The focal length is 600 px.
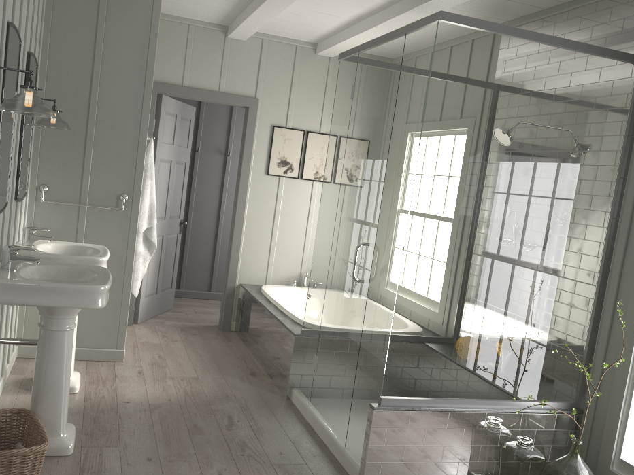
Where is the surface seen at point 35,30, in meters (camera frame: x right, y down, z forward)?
(-1.70, -1.25, 3.50)

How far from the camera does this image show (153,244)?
457 centimetres

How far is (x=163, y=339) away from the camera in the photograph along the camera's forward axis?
5086 millimetres

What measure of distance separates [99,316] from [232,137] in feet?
10.1

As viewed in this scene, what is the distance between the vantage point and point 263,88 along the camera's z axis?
550 centimetres

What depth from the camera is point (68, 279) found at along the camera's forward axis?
3.07 m

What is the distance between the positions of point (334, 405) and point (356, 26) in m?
2.93

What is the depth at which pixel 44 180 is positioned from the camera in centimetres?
403

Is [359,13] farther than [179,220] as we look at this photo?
No

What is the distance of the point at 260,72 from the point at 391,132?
2636 millimetres

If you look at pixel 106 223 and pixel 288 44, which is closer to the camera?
pixel 106 223

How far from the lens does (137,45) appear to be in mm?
4122

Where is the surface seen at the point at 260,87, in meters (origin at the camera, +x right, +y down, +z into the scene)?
(-0.52, -1.38, 5.48)

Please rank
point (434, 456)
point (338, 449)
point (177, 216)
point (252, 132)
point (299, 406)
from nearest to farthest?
point (434, 456) < point (338, 449) < point (299, 406) < point (252, 132) < point (177, 216)

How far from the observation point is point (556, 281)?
10.8 feet

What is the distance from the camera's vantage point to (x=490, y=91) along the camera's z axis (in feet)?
9.81

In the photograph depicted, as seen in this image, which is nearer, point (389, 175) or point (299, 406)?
point (389, 175)

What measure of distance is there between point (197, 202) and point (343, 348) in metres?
3.73

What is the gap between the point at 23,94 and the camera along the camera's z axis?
2419mm

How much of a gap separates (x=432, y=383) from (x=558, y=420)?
0.79 meters

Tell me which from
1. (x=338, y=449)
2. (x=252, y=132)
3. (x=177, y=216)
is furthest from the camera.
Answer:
(x=177, y=216)

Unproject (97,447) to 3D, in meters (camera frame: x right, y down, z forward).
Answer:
(-1.14, 1.09, 3.03)

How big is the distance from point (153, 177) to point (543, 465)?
3102 millimetres
